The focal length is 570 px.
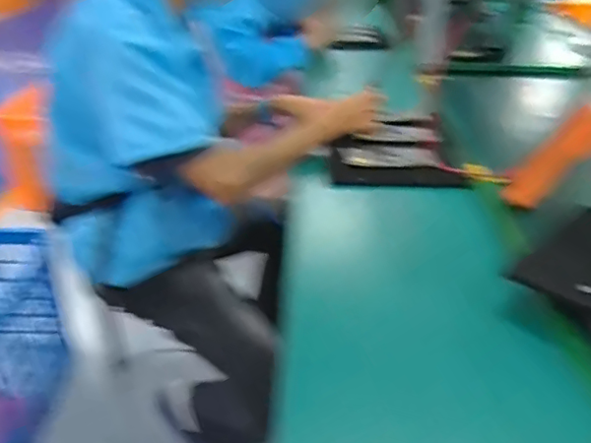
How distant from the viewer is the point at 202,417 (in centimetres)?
126.0

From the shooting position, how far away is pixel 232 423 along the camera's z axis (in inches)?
46.83

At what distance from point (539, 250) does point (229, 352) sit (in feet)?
2.10

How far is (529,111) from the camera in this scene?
132.6 cm

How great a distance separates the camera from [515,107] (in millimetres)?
1337

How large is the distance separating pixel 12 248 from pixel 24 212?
841 mm

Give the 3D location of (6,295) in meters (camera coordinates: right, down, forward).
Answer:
(-0.746, 0.192, 1.474)

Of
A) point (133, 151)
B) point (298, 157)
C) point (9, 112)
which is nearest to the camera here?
point (133, 151)

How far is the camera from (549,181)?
0.78 meters

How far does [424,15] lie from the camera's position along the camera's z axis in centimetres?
141.7

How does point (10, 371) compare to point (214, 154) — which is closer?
point (214, 154)

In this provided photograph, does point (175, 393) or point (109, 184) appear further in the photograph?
point (175, 393)

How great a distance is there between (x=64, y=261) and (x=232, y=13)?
0.74 meters

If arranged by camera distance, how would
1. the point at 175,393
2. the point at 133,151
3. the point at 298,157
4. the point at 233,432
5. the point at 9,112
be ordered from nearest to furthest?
the point at 133,151 < the point at 298,157 < the point at 233,432 < the point at 175,393 < the point at 9,112

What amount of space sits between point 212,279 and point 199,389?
0.35 metres

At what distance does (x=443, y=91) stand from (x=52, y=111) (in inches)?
34.99

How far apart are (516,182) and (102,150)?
63.7cm

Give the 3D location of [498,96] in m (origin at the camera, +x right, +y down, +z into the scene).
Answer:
(0.491, -0.301, 1.357)

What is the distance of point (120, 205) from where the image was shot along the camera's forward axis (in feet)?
3.28

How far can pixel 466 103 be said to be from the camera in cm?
136.9

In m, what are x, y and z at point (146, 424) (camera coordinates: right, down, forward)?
(-0.355, 0.484, 1.353)

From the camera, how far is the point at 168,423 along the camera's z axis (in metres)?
1.32
